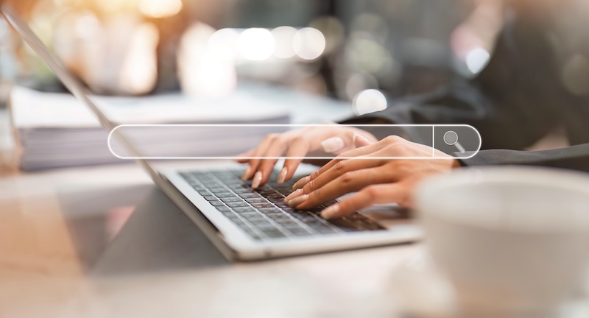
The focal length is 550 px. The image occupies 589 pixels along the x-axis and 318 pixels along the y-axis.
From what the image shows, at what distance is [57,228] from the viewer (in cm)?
50

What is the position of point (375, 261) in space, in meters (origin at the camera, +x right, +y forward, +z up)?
(0.06, 0.39, -0.07)

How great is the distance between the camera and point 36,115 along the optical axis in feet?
2.43

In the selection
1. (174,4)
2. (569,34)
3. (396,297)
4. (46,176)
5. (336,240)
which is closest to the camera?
(396,297)

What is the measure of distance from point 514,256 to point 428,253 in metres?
0.04

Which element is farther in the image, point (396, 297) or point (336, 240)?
point (336, 240)

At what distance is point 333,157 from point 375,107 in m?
0.78

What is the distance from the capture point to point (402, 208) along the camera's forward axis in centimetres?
46

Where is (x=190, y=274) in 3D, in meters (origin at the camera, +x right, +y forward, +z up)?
(-0.07, 0.38, -0.08)

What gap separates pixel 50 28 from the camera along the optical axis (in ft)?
4.50

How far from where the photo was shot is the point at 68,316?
0.32 metres

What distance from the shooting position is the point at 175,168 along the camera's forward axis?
26.4 inches

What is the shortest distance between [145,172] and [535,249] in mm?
545

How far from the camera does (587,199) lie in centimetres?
26

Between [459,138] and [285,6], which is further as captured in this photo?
[285,6]

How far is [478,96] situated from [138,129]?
0.61 metres

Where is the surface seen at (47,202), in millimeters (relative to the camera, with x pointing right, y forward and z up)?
(-266, 591, -46)

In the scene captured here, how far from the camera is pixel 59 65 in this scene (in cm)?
49

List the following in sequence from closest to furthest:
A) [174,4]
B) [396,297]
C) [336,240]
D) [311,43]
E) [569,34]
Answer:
[396,297], [336,240], [569,34], [174,4], [311,43]

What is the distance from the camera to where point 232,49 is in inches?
89.4

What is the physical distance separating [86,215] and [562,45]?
779 millimetres

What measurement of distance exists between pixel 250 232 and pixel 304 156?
11 cm

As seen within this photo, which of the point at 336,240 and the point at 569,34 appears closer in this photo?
the point at 336,240
